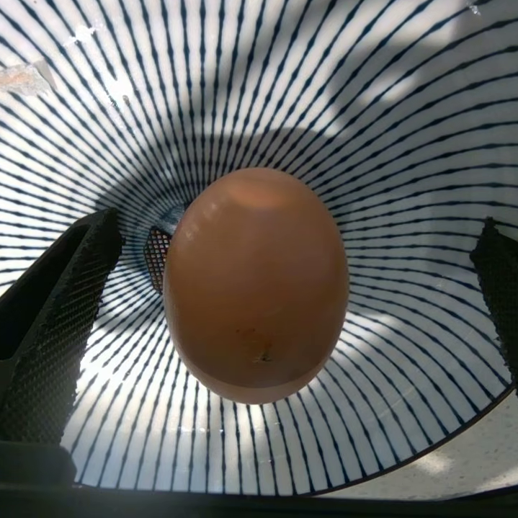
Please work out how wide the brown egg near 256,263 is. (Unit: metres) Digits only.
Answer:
0.041
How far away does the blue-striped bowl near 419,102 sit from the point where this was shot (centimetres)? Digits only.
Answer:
10.8
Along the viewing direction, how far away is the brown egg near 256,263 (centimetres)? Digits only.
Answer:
9.6
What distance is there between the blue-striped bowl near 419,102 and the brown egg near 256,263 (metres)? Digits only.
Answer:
0.055
